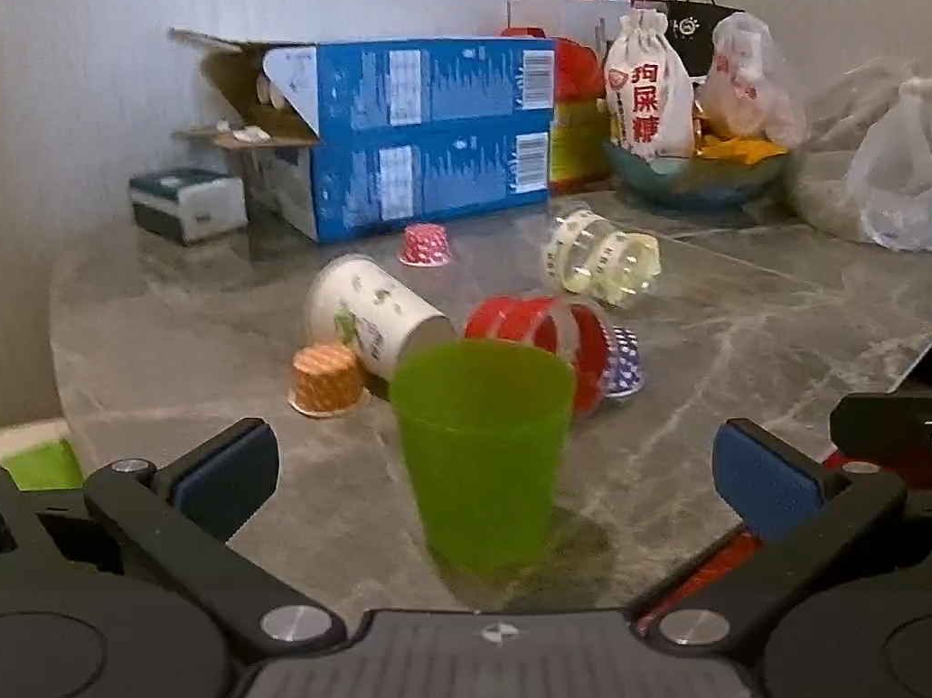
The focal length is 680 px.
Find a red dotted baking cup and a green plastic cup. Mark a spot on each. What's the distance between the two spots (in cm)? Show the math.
Red dotted baking cup: at (426, 243), depth ≈ 62.2 cm
Green plastic cup: at (481, 410), depth ≈ 28.6 cm
Offset across the image ≈ 10.3 cm
Depth offset = 62.2 - 28.6 = 33.6 cm
Distance = sqrt(offset across the image^2 + depth offset^2) = sqrt(10.3^2 + 33.6^2) = 35.1 cm
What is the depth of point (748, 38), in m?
0.720
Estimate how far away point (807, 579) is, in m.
0.065
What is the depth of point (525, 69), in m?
0.768
